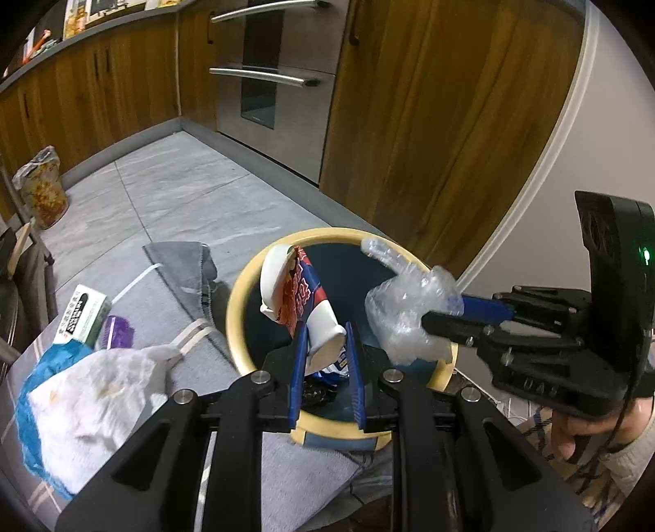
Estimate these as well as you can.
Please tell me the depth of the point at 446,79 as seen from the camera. 11.8 inches
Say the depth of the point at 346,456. 7.7 inches
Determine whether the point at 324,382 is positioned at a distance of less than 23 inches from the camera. yep
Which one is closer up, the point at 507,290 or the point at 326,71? the point at 507,290
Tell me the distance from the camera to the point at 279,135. 25.7 inches
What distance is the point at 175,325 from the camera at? 9.8 inches
